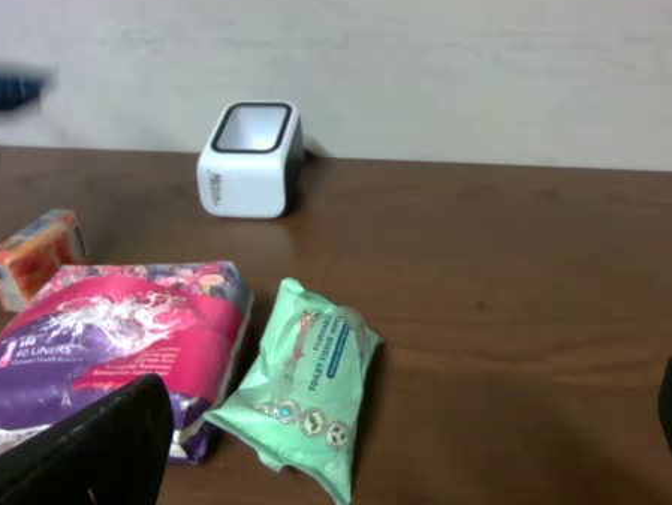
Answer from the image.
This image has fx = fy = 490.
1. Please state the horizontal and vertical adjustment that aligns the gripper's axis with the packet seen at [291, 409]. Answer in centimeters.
left 6, then down 11
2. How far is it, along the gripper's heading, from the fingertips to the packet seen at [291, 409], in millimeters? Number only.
112
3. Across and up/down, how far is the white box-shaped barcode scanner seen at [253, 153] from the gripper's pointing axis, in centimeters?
left 15, then down 5
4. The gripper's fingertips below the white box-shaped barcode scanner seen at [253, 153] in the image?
yes
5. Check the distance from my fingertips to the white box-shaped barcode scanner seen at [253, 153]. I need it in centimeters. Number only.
41
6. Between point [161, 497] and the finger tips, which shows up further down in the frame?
point [161, 497]
